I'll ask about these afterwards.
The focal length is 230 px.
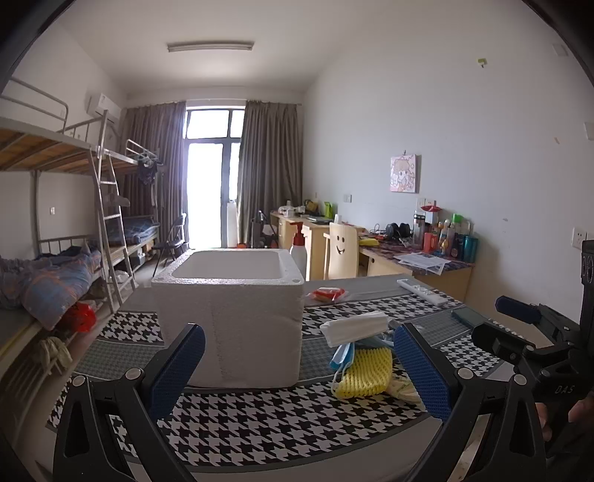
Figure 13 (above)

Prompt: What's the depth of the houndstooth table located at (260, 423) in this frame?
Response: approximately 22.2 cm

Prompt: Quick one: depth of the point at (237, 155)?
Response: approximately 366.2 cm

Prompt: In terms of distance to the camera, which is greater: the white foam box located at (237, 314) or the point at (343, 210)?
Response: the point at (343, 210)

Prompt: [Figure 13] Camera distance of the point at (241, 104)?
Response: approximately 328.1 cm

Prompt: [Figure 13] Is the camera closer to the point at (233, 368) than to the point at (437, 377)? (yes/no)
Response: no

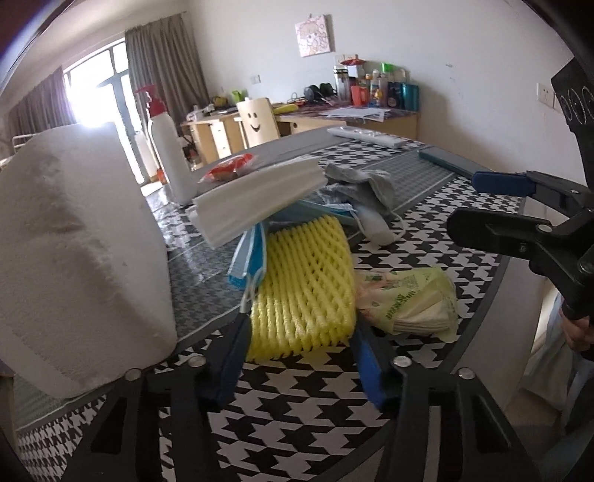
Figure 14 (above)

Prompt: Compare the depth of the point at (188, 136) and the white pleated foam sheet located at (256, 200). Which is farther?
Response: the point at (188, 136)

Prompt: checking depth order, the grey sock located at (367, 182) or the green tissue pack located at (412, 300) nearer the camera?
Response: the green tissue pack

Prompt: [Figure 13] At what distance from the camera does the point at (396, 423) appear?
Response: approximately 21.5 cm

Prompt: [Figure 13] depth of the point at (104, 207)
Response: approximately 152.2 cm

